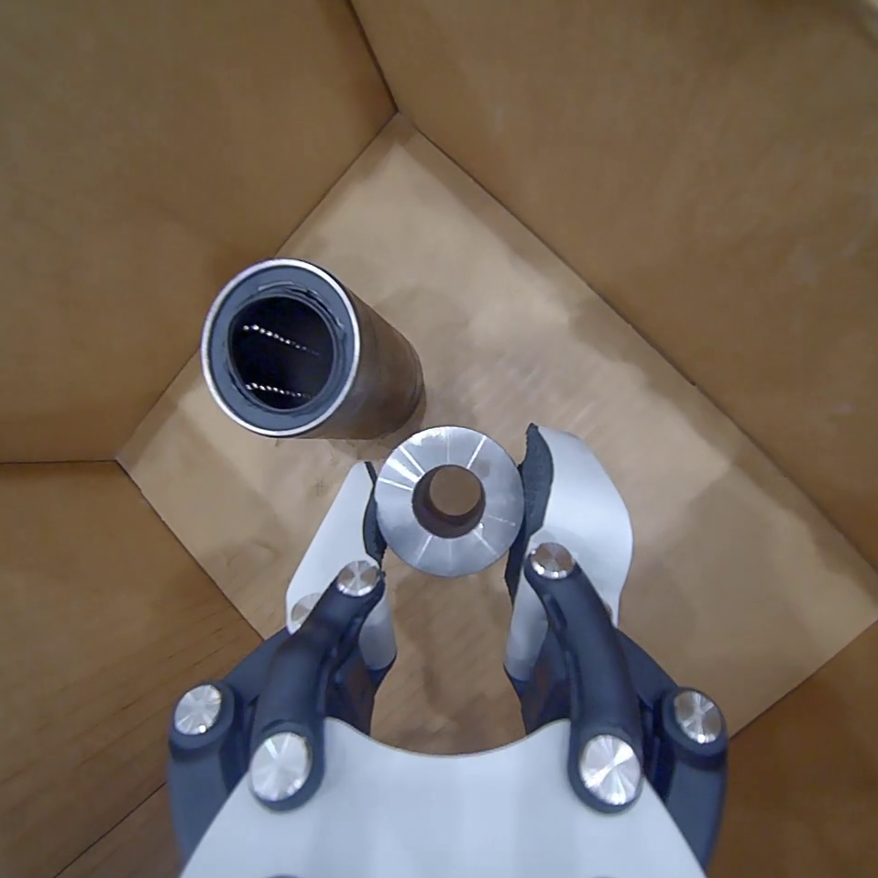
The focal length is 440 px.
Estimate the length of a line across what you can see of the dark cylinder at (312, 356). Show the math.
Actual size ≈ 4.9 cm
Opposite edges: (251, 429), (361, 300)
Apparent size = √((361 − 251)² + (429 − 300)²) = 170 px
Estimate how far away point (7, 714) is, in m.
0.112
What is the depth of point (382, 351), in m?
0.134
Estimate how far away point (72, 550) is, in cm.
16.4
